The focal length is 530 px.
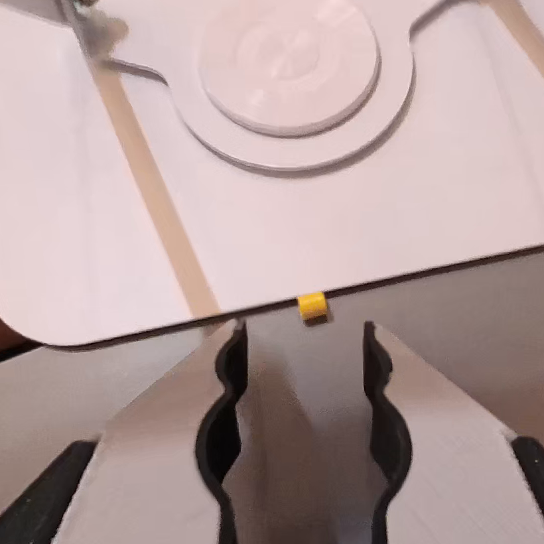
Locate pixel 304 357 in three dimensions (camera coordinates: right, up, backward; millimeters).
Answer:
(11, -29, -166)

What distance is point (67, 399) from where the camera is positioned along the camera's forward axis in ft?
0.548

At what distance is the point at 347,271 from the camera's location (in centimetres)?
17.4

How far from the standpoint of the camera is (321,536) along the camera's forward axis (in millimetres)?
142

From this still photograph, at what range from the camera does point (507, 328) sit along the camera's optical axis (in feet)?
0.538

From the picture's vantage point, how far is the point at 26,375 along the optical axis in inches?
6.75

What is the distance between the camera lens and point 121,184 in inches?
7.65

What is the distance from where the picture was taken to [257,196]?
0.617ft

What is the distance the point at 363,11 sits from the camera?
0.211 m

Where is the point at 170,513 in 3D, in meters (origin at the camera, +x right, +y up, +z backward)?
(-0.015, -0.036, -0.074)

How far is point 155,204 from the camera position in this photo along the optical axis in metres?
0.190
